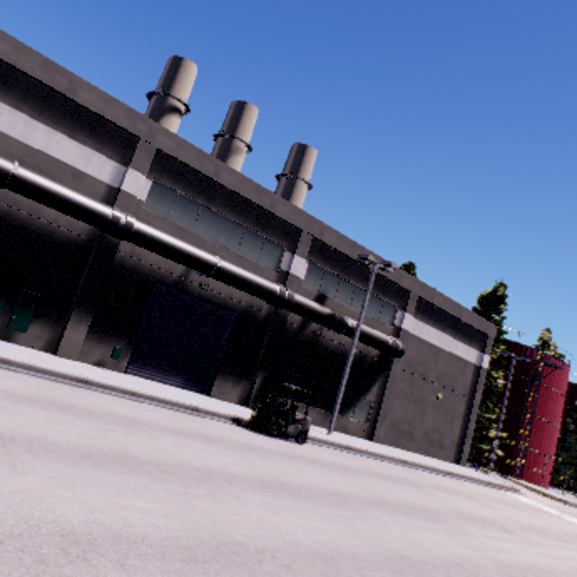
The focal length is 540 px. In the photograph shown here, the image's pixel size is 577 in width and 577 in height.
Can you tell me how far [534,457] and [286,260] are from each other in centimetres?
3996

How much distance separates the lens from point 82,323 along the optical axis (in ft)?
71.3

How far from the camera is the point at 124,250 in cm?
2285

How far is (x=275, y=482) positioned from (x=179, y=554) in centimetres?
729

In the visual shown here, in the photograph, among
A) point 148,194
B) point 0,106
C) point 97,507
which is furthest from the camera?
point 148,194

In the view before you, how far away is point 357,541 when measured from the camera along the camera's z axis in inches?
489

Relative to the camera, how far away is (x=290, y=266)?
2974 cm

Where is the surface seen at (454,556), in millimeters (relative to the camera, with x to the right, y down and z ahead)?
(3786, 6288, 14639)

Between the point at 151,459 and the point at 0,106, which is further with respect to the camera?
the point at 0,106

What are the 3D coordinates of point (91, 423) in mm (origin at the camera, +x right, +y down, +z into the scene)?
(-5015, 3357, 13365)

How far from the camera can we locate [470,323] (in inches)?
1702

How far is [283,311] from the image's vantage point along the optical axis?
2974 centimetres

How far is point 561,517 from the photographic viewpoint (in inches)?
1398

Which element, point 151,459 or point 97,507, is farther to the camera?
point 151,459

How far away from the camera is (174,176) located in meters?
24.1

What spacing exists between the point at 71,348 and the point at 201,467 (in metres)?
10.8

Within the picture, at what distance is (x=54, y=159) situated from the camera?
20.1 meters

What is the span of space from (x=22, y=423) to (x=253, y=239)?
18351 millimetres

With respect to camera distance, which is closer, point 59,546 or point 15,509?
point 59,546

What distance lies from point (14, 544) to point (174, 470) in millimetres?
6075

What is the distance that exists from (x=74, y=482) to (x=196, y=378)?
59.0ft

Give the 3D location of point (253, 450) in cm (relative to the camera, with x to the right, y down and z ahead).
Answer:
(-132, 523, 1852)

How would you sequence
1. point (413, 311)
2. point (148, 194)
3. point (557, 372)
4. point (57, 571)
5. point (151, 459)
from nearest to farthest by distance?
point (57, 571) < point (151, 459) < point (148, 194) < point (413, 311) < point (557, 372)
